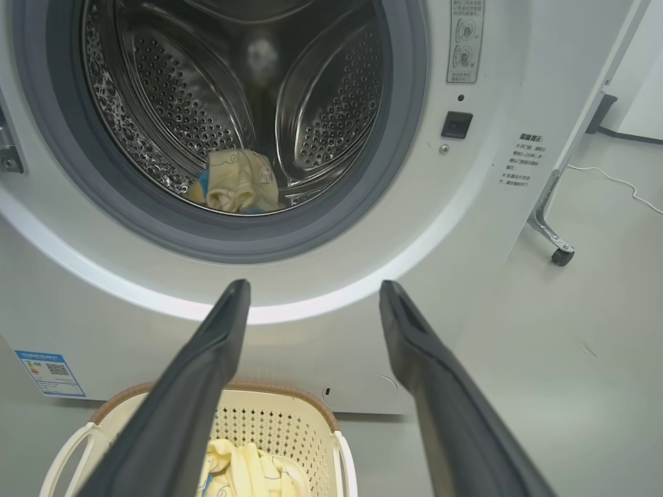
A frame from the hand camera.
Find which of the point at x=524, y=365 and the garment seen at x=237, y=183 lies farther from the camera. the point at x=524, y=365
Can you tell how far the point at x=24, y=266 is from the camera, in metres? 0.327 metres
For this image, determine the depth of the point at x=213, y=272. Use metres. 0.377 metres
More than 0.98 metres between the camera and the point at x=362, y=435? no
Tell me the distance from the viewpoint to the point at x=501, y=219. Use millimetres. 334 millimetres
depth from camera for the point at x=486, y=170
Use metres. 0.304 metres
